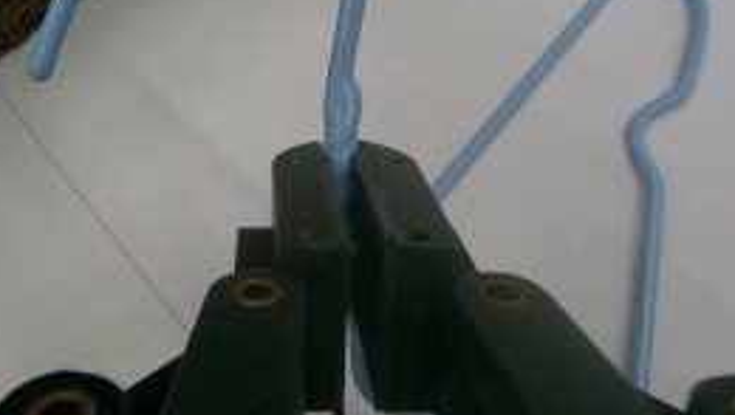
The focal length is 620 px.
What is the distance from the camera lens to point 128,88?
21.2 centimetres

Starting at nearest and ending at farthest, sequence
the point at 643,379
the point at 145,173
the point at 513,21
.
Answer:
the point at 643,379 < the point at 145,173 < the point at 513,21

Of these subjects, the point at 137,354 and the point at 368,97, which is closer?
the point at 137,354

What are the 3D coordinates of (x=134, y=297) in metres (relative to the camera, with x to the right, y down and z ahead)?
(-0.073, 0.028, 0.185)

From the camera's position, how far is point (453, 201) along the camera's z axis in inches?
7.74

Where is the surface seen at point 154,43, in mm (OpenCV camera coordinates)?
(-80, -61, 219)

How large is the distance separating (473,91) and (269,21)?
0.256ft

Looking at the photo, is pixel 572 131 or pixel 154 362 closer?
pixel 154 362

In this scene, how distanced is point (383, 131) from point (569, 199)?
61mm

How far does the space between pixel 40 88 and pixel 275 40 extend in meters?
0.090

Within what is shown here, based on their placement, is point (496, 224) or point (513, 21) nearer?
point (496, 224)

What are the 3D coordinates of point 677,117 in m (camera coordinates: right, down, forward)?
(0.096, -0.029, 0.206)

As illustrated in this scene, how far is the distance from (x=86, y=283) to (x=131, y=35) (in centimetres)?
9.6

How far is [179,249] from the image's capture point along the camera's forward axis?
7.51 inches

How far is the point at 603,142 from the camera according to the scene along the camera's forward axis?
20.3 cm

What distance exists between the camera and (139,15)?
0.224 m

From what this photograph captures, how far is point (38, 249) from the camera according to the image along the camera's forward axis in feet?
0.625

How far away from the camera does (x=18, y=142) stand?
0.671 feet

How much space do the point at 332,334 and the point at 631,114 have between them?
0.542ft

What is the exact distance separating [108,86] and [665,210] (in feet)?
0.615

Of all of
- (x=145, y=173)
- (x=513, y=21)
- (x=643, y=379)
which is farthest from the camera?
(x=513, y=21)

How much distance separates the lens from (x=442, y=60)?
0.705 feet

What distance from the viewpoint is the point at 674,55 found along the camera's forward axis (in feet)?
0.702
